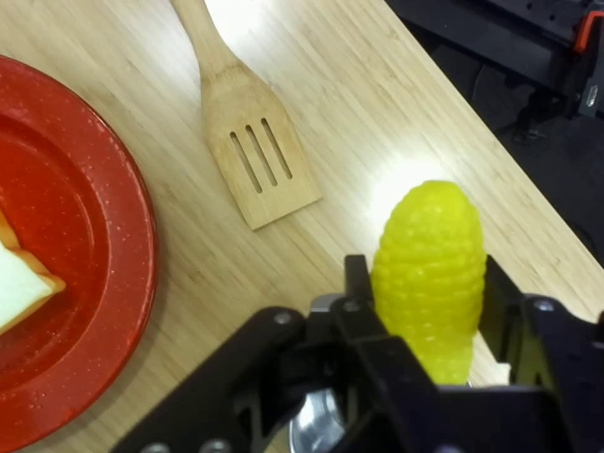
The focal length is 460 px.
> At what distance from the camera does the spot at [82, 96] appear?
Estimated at 0.324 meters.
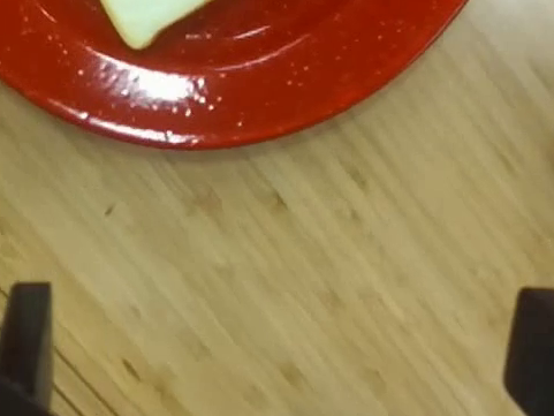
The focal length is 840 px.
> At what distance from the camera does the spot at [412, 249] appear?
Estimated at 0.424 meters.
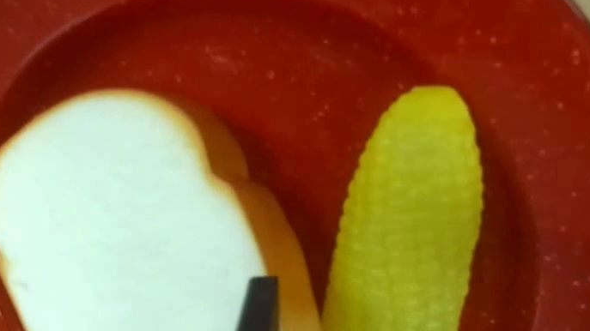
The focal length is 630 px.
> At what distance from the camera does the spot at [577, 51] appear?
Estimated at 0.159 meters.
